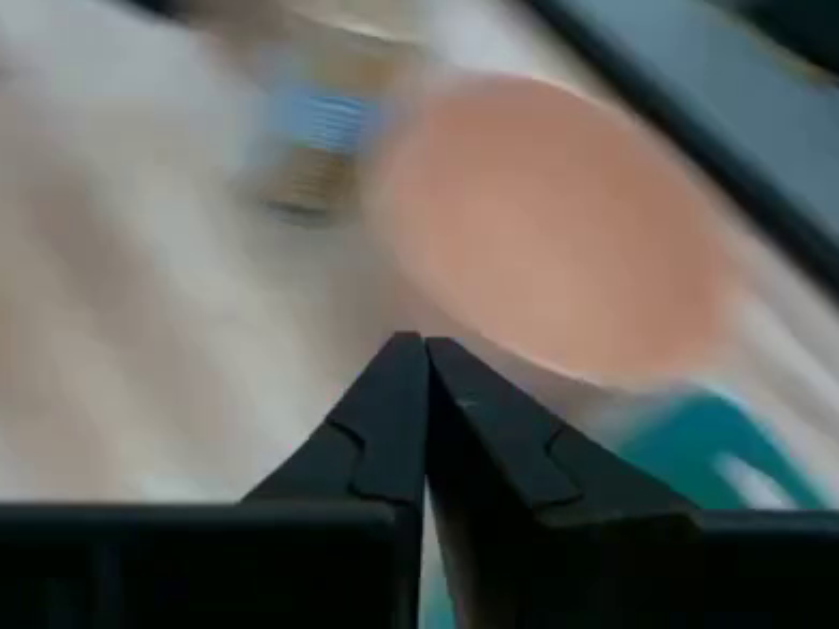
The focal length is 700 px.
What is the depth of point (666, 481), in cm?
27.6
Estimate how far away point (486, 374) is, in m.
0.09
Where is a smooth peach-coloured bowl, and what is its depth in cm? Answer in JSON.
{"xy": [543, 220], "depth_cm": 33.2}
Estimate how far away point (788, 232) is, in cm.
40.9
